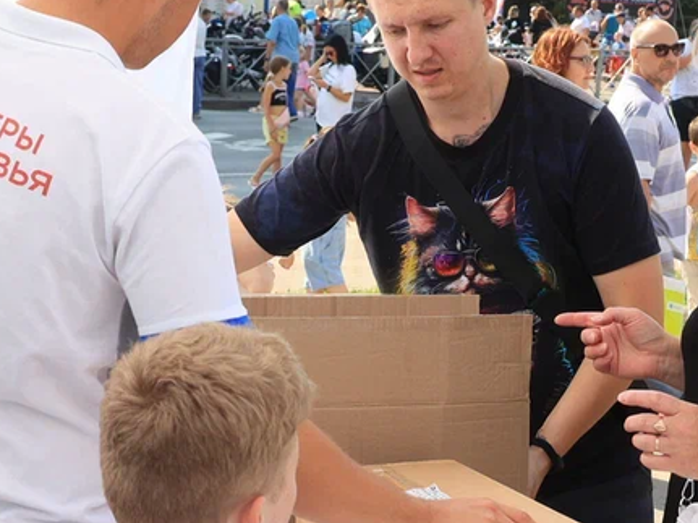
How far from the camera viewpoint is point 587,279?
232 centimetres

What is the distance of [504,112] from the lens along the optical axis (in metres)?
2.34

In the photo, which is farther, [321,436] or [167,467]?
[321,436]

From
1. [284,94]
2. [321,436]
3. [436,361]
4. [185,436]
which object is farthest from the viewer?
[284,94]

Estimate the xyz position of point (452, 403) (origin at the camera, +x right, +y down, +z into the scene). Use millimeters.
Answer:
(144, 198, 2095)

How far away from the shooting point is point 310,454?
159cm

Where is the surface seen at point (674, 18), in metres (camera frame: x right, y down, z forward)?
(5.02, -3.76, 23.30)

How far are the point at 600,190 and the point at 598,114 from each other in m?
0.14

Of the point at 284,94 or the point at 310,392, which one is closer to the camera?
the point at 310,392

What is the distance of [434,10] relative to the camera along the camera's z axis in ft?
7.56

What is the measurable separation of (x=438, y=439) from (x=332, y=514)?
0.50m

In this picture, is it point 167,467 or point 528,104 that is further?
point 528,104

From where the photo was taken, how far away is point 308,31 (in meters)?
19.1

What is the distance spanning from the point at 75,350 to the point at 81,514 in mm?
165

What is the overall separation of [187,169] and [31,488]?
0.34 m

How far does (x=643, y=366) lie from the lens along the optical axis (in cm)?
205

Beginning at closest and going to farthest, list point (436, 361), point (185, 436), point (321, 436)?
point (185, 436)
point (321, 436)
point (436, 361)

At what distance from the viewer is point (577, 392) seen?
2.21 metres

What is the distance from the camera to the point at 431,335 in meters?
2.06

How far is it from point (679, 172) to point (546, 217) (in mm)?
3706

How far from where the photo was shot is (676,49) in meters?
6.65

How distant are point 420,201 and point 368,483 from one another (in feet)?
2.74

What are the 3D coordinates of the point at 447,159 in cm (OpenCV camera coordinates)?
(15, -16, 236)
